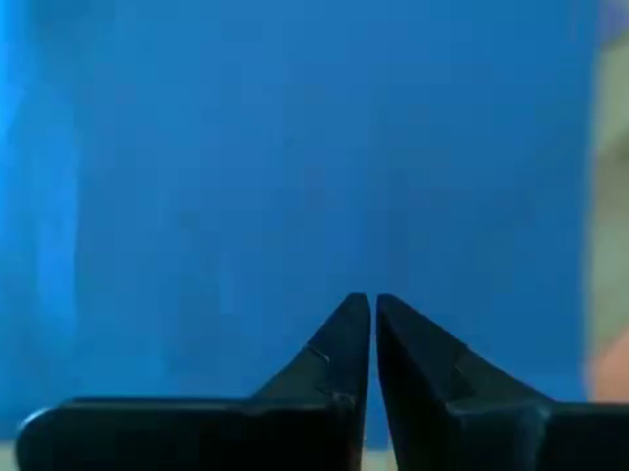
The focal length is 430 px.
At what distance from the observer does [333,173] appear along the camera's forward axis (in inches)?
6.42

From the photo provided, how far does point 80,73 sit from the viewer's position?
0.162 metres

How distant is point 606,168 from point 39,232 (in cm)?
22.1

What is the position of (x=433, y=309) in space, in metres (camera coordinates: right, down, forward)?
(0.047, 0.029, 0.164)

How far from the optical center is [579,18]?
161 mm

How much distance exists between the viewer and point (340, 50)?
16.2cm

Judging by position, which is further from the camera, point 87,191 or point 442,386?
point 87,191

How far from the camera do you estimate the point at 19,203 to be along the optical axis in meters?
0.164

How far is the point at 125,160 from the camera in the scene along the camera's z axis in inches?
6.42

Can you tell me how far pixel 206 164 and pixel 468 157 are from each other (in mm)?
101

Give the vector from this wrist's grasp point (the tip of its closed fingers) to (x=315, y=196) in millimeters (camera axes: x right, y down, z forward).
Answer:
(-13, -35, 54)

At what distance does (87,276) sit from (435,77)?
0.506 ft

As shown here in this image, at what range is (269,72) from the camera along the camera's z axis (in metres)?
0.162

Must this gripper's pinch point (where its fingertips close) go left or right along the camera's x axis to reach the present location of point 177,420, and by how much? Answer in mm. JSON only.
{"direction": "left", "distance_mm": 25}

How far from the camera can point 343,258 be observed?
0.164 metres

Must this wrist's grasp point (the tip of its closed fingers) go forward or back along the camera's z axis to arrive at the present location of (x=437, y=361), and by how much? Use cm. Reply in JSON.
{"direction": "back", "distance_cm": 4.1}

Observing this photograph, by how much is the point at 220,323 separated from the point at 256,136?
0.073 metres

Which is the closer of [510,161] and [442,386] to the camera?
[442,386]

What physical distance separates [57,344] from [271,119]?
12.0 cm

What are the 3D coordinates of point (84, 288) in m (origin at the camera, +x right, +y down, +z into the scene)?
(-0.088, 0.020, 0.164)

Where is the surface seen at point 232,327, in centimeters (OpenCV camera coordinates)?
(-3.1, 3.6, 16.5)

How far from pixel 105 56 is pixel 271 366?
0.134 m

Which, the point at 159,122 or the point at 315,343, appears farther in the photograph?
the point at 159,122

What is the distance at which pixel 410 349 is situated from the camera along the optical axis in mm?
73

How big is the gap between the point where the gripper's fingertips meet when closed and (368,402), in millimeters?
73
